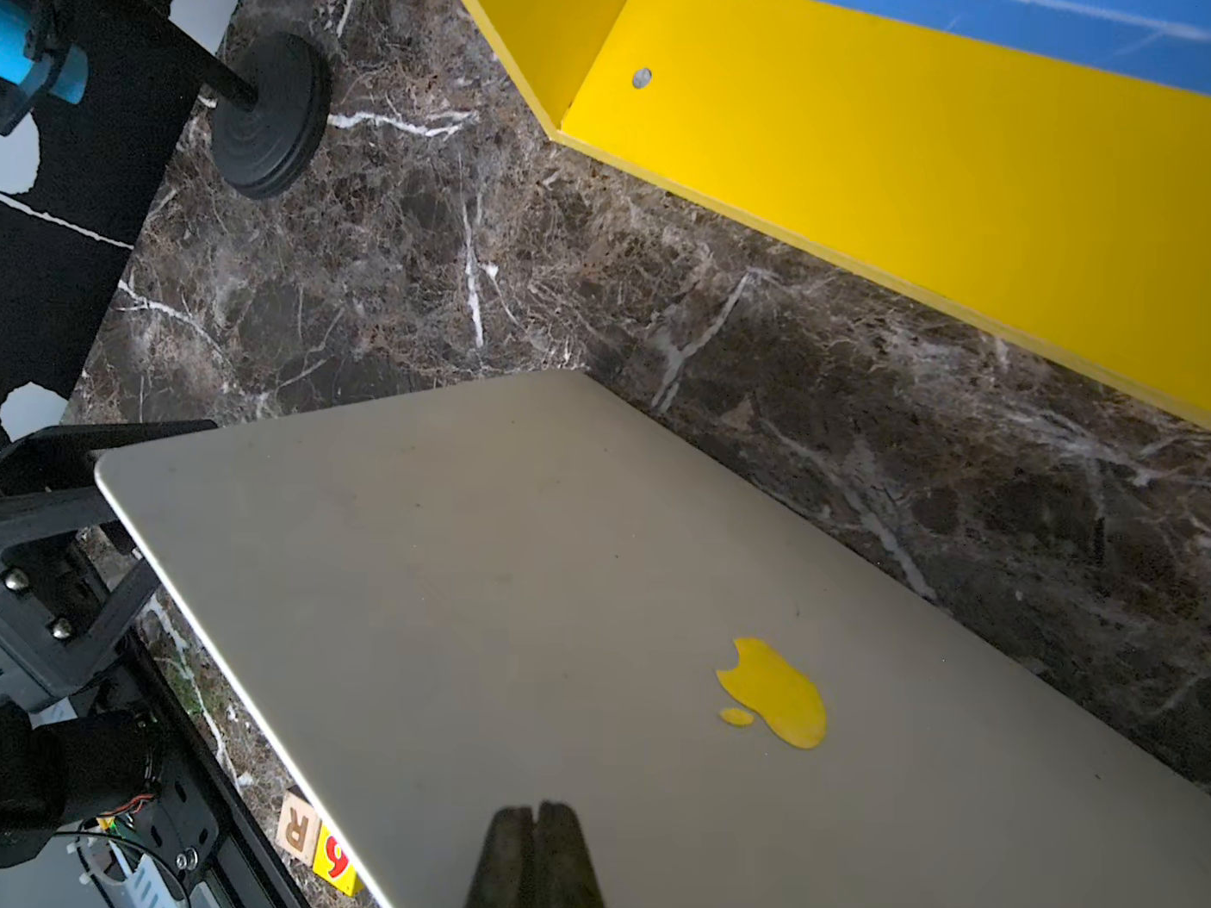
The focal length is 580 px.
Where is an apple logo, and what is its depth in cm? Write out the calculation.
Position in the image: (778, 693)
Edges: (718, 672), (825, 710)
Size in the image = √((825 − 718)² + (710 − 672)²) = 114 px
Physical size ≈ 2.9 cm
Distance = focal length × physical size ÷ size in the image = 580 × 2.9 ÷ 114 = 14.8 cm
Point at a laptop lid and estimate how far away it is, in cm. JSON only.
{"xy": [512, 593], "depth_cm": 14.1}
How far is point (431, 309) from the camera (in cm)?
35.1
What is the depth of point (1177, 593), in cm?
19.8
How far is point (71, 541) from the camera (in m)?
0.209
